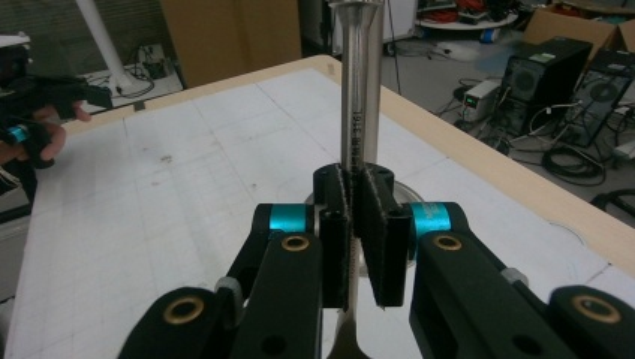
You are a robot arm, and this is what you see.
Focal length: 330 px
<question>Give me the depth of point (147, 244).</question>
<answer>Roughly 0.354 m.</answer>
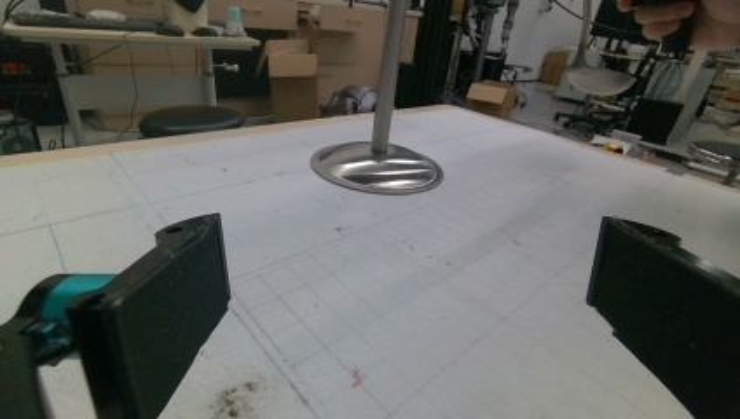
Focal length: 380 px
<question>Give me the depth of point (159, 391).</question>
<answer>Roughly 0.063 m.</answer>
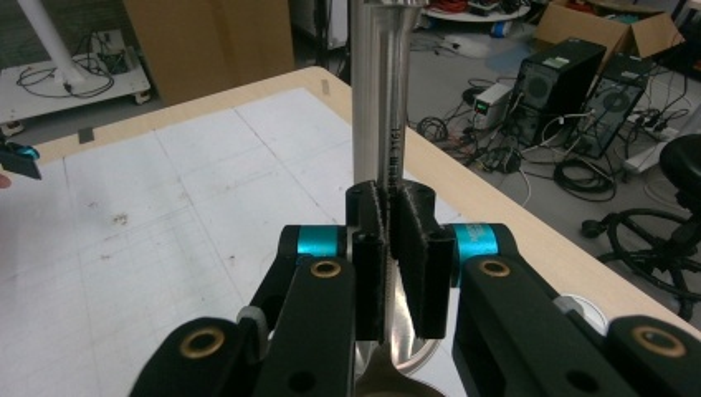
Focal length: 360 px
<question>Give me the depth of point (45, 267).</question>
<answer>Roughly 0.373 m.</answer>
